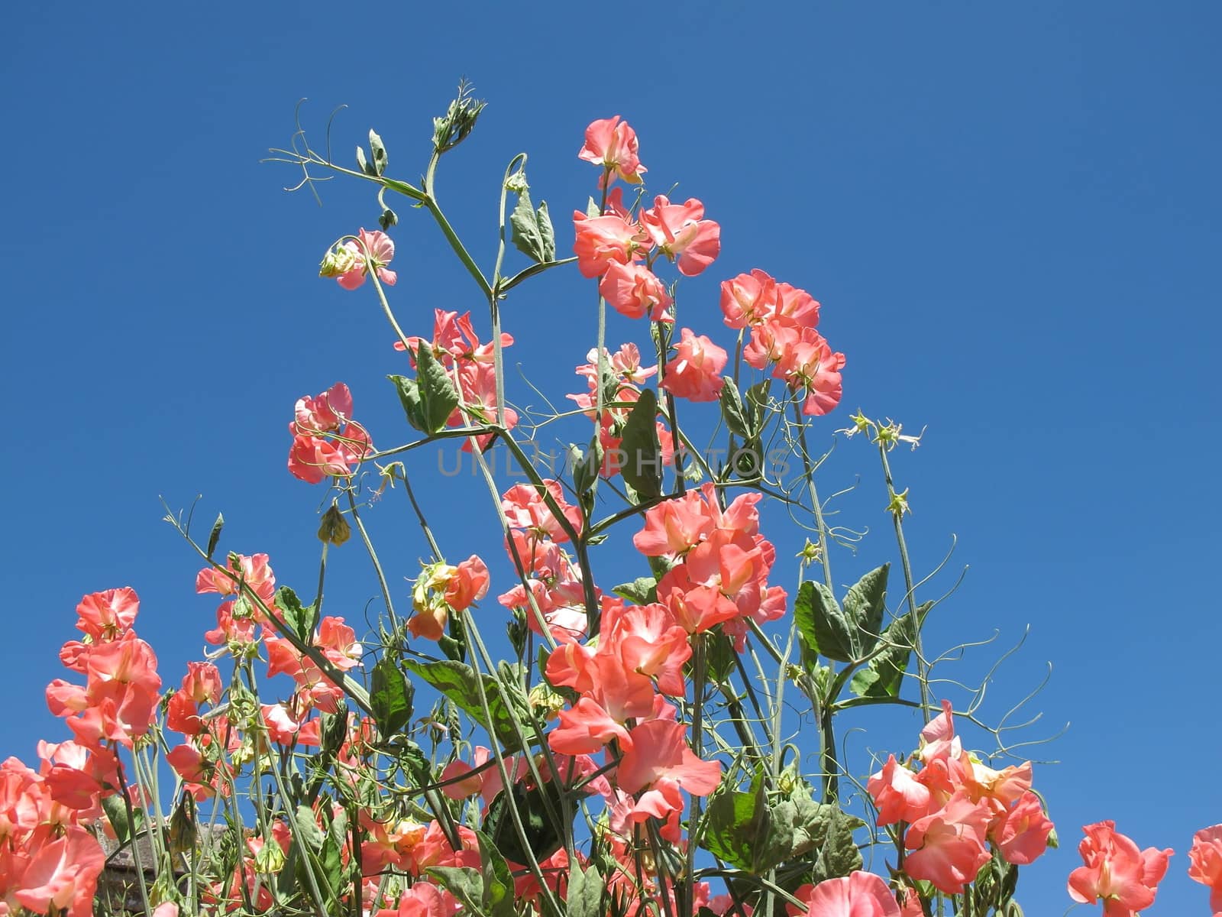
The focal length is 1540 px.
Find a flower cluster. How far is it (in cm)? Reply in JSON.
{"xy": [637, 231], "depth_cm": 89.8}
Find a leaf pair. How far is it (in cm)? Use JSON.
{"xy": [780, 831], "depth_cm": 70.6}
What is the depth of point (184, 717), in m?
1.04
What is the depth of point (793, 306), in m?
0.93
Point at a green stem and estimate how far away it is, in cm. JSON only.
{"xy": [908, 591], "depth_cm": 85.7}
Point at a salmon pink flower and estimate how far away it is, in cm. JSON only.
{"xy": [948, 845], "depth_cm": 69.6}
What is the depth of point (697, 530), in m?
0.74
